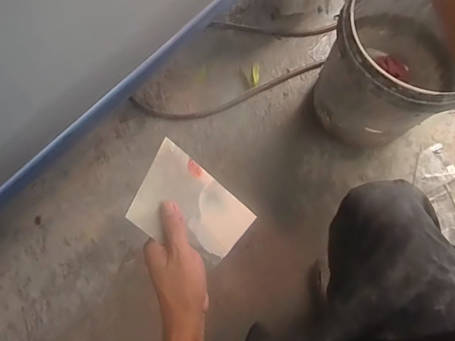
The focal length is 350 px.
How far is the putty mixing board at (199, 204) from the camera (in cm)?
40.0
